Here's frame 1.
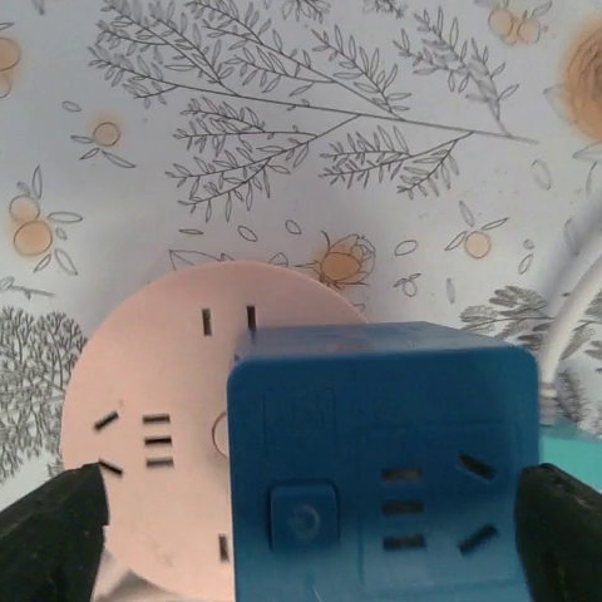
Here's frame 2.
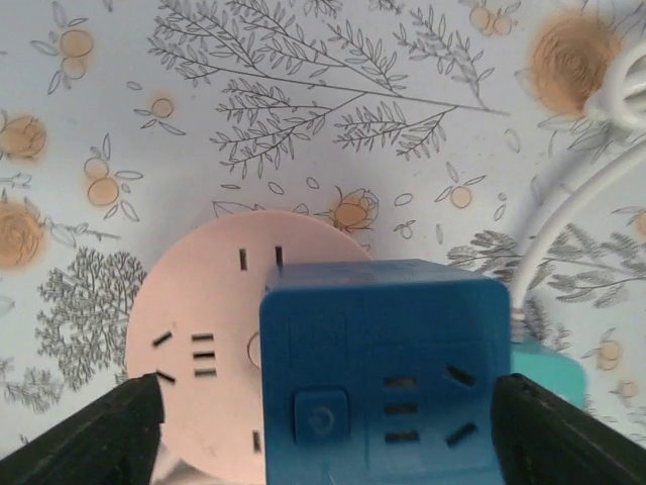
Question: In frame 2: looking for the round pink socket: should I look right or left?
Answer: left

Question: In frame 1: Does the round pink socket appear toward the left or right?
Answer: left

